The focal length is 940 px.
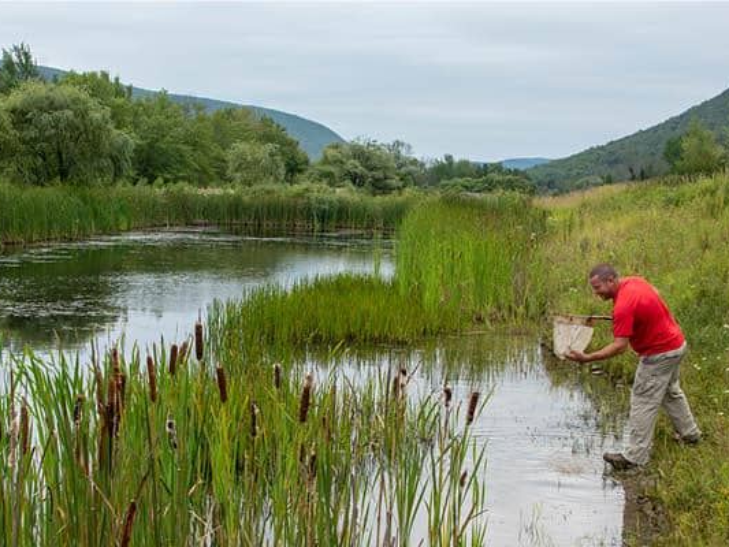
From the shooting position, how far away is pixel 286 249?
1031 inches

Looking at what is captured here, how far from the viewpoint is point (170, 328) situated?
11.5 metres

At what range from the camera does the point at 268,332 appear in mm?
10371

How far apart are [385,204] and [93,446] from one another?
36.5 meters

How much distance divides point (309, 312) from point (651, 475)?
212 inches

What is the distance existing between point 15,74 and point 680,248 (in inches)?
2194

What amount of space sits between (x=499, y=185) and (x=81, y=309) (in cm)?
5161

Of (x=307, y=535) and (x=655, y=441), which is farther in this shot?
(x=655, y=441)

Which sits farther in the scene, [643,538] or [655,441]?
[655,441]

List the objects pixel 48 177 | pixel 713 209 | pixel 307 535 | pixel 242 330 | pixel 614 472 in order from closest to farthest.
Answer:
pixel 307 535, pixel 614 472, pixel 242 330, pixel 713 209, pixel 48 177

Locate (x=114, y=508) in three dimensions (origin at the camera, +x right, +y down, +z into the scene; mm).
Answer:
(-831, 779, 3088)

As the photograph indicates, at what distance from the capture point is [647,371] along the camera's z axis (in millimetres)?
6358

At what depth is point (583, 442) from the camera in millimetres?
7076

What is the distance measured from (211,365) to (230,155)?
68.0 meters

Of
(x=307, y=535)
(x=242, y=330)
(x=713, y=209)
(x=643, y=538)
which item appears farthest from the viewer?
(x=713, y=209)

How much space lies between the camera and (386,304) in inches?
459

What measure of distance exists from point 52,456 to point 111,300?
37.0 ft

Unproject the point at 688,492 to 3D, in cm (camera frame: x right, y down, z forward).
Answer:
(184, 125, 548)

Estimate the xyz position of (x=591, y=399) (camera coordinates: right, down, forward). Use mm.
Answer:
(2008, 1124, 8490)

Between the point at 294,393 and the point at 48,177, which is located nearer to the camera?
the point at 294,393

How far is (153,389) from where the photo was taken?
2.98 metres

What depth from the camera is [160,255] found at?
892 inches

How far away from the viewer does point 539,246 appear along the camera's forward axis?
16.5m
